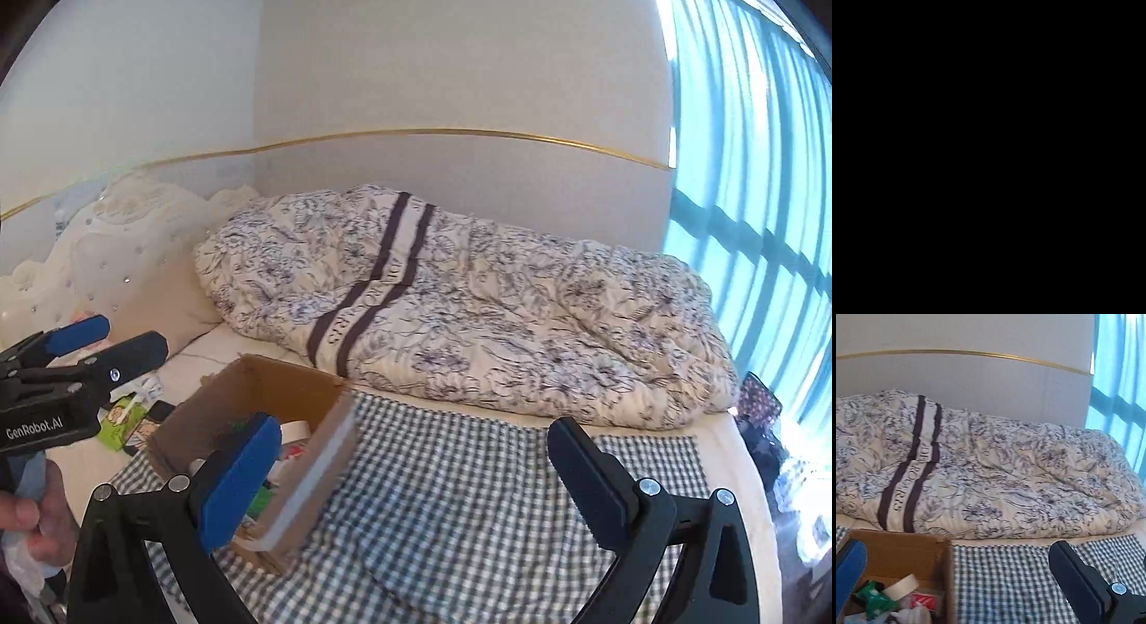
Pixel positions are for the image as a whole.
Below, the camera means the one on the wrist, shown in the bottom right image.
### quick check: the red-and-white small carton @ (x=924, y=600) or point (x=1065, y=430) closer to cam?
the red-and-white small carton @ (x=924, y=600)

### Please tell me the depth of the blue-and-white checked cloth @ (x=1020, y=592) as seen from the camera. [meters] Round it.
0.47 meters

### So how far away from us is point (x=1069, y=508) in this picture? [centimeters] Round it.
71 centimeters

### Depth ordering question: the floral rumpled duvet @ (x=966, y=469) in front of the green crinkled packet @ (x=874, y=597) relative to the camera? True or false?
false

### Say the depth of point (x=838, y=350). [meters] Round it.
1.04 meters

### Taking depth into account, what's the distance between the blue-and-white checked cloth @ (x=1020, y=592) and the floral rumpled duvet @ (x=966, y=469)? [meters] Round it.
0.53 meters

